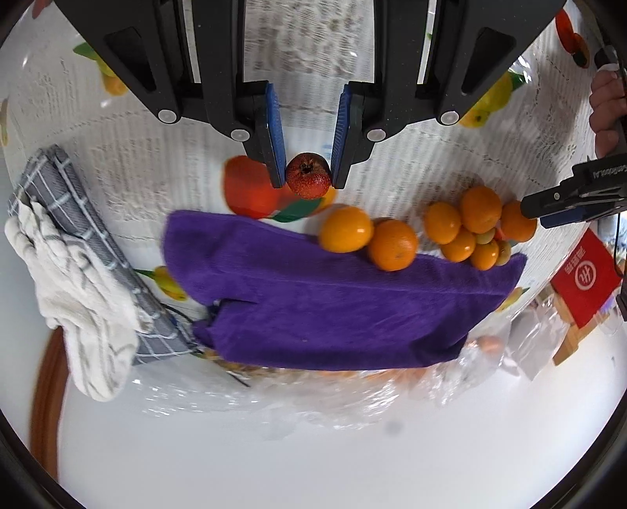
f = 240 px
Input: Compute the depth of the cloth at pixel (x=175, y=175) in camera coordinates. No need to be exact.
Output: 16 centimeters
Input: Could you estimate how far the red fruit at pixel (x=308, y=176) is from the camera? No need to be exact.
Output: 11 centimeters
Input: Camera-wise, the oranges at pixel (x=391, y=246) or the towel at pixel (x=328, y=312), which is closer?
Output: the oranges
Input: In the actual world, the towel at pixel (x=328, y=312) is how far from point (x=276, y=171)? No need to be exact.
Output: 21 centimeters
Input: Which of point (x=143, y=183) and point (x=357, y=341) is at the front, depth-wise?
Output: point (x=143, y=183)
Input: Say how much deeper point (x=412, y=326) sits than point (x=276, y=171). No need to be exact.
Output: 20 centimeters
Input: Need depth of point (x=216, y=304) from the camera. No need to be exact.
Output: 24 centimeters
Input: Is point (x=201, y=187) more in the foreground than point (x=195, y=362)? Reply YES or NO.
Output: YES
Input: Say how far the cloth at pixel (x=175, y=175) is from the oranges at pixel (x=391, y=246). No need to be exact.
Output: 17 centimeters
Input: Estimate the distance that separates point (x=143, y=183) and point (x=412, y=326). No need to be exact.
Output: 35 centimeters
